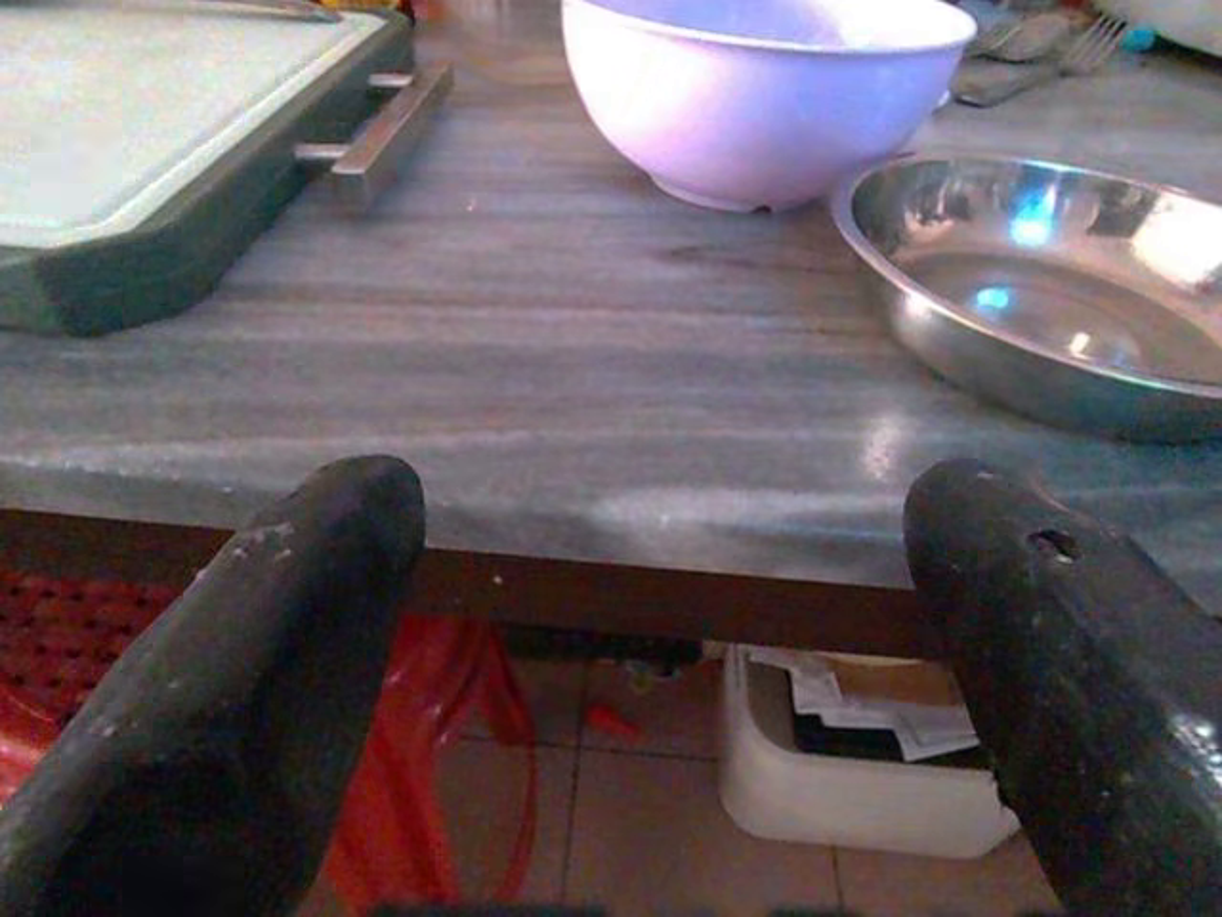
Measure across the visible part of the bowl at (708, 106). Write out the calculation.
Physical span ≈ 11.2 cm
Edges: (583, 106), (936, 106)
Span in pixels = 936 − 583 = 353 px
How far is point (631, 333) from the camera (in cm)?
21.4
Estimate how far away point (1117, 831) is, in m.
0.063
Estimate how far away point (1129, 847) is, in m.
0.062
